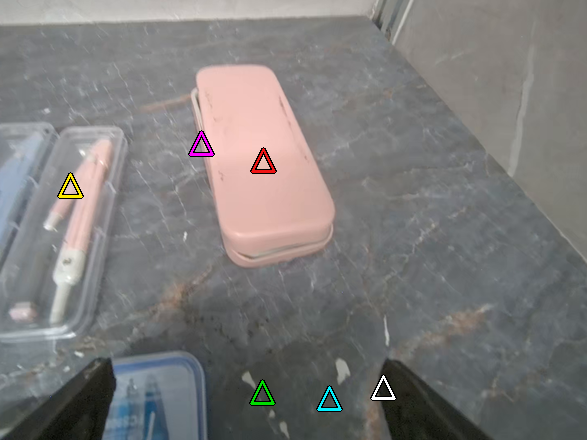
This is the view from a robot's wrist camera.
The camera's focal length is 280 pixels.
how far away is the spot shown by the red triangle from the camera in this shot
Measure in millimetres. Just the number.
181

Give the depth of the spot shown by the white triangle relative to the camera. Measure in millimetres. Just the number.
101

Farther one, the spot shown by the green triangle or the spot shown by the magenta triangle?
spot shown by the magenta triangle

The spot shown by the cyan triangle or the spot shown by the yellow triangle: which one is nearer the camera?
spot shown by the cyan triangle

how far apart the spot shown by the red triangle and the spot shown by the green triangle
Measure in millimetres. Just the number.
124

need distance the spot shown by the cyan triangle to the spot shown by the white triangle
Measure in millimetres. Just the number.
47

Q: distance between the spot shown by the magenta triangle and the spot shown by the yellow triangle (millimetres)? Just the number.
92

